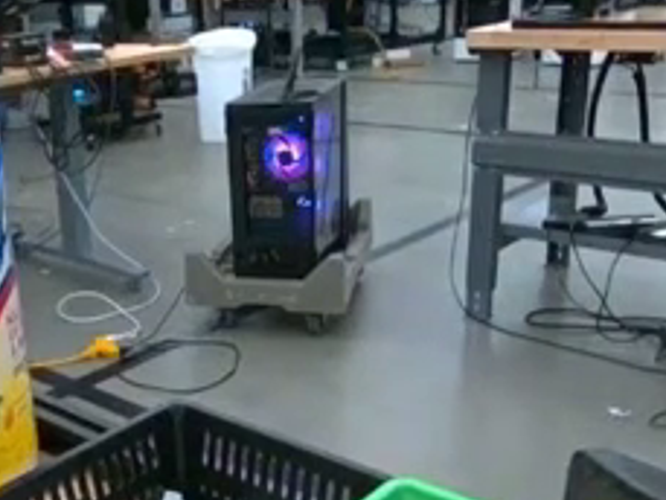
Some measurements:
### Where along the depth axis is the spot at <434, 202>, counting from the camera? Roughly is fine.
That's 384 cm.

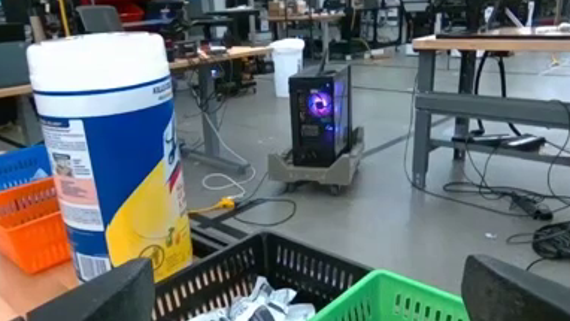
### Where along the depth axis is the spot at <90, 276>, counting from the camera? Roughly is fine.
That's 40 cm.

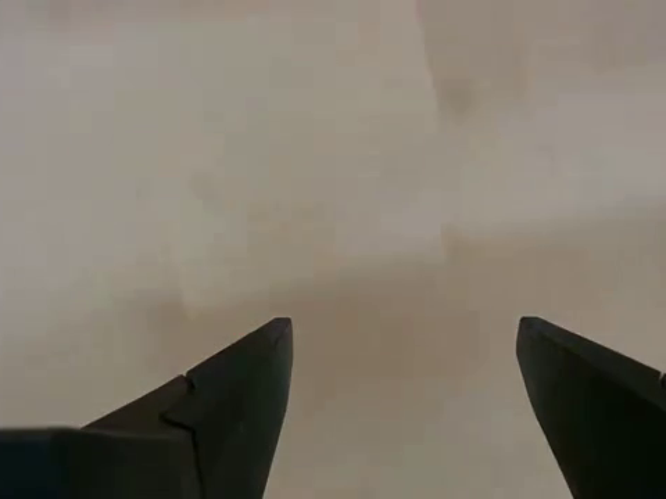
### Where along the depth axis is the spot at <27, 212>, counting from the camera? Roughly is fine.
That's 14 cm.

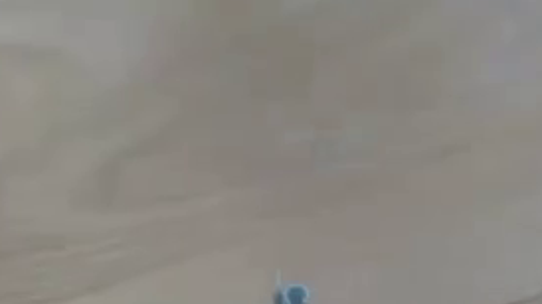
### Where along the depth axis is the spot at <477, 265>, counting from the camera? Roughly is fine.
That's 17 cm.

